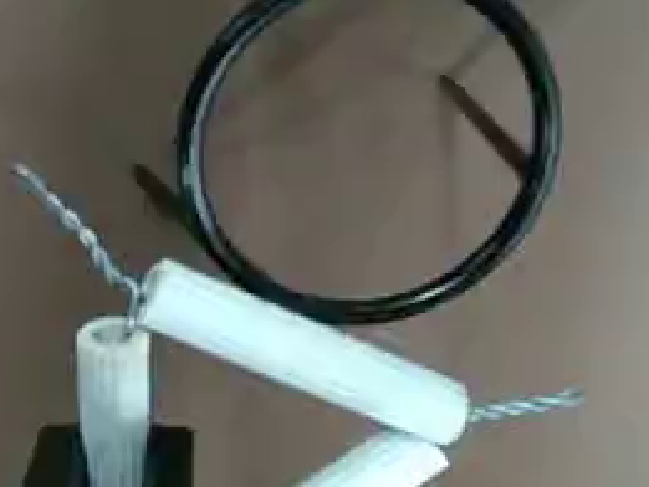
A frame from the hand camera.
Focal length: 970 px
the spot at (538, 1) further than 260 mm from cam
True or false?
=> true
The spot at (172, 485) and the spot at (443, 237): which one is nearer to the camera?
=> the spot at (172, 485)
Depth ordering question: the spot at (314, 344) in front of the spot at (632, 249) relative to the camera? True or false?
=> true
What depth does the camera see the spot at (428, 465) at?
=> 169 mm
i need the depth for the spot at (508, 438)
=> 410 mm
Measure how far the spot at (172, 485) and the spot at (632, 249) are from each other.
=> 290 mm
